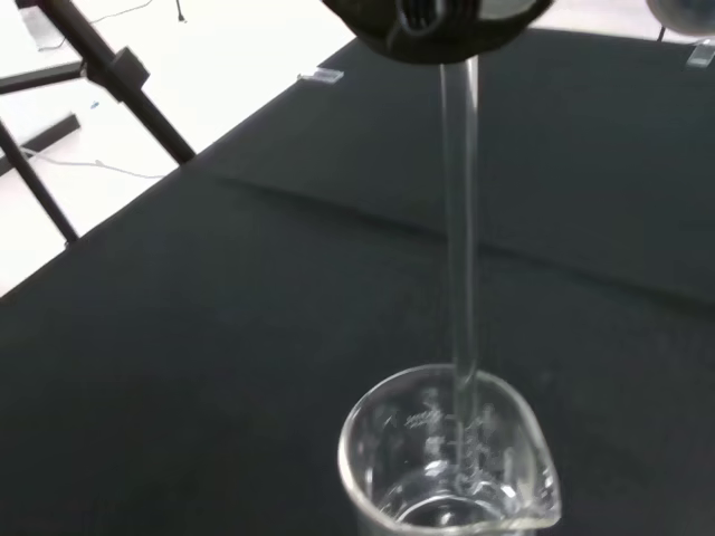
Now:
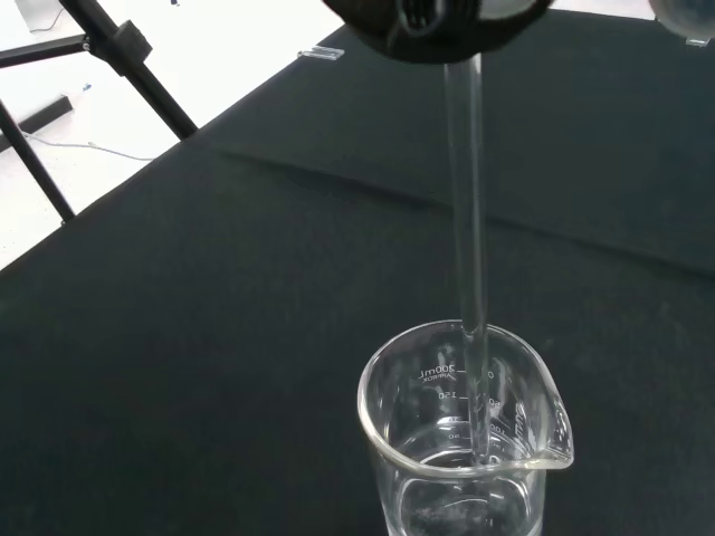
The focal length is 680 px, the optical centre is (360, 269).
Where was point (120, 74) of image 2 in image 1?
[117, 101]
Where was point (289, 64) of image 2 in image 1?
[288, 87]
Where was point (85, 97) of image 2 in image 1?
[92, 115]
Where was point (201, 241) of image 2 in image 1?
[195, 270]
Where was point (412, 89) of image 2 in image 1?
[410, 114]
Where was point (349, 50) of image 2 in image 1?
[348, 71]
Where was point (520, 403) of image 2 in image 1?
[509, 451]
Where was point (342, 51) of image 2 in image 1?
[341, 74]
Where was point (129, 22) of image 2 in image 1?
[126, 49]
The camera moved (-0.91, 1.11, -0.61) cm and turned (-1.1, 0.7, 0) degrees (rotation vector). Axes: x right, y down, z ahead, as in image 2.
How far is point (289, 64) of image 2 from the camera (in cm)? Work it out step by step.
In image 1: (288, 87)
Lens distortion: small
With the camera's turn undone = (288, 87) rotated by (1.1, -0.7, 0) degrees = (279, 73)
Disparity in x = 279 − 289 = -10 px
Pixels from centre = 279 − 360 = -81 px
Depth = (focal length × move right − pixels from centre × move ahead) / disparity = (680 × (-0.91) − (-81) × (-0.61)) / (-10) = (-618.8 − 49.41) / (-10) = -668.21 / (-10) = 66.8 cm
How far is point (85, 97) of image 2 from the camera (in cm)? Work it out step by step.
In image 1: (92, 115)
Lens distortion: small
With the camera's turn undone = (92, 115) rotated by (1.1, -0.7, 0) degrees = (81, 100)
Disparity in x = 81 − 85 = -4 px, too small to triangulate
Estimated depth ≈ 234.0 cm
